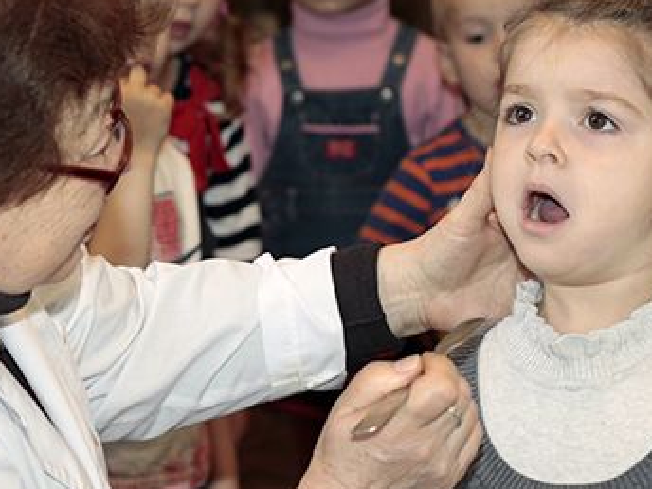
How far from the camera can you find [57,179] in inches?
62.5

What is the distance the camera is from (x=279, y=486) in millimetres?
4264

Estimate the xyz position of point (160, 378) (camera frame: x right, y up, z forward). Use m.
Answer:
(-0.18, -0.14, 2.04)

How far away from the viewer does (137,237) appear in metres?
2.63

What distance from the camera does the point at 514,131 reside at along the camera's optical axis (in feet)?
6.20

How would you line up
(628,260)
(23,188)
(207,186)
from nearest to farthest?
(23,188)
(628,260)
(207,186)

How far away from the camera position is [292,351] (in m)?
2.06

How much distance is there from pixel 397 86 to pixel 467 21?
39cm

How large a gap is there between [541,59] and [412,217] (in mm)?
1146

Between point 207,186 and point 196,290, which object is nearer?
point 196,290

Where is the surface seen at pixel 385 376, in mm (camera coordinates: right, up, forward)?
(52, -116, 1705)

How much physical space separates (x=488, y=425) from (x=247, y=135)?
166cm

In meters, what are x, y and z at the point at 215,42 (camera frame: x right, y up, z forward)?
(-0.19, 0.35, 3.36)

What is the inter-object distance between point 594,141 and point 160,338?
515mm

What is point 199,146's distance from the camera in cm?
309

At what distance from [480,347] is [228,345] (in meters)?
0.28

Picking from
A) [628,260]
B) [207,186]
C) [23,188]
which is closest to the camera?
[23,188]

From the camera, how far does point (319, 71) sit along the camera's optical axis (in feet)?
11.8

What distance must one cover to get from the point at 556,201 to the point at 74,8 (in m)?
0.55

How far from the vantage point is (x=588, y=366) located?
185cm

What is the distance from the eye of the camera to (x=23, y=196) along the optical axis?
1.58m

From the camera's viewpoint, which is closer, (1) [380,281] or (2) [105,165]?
(2) [105,165]

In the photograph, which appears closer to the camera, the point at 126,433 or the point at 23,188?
the point at 23,188
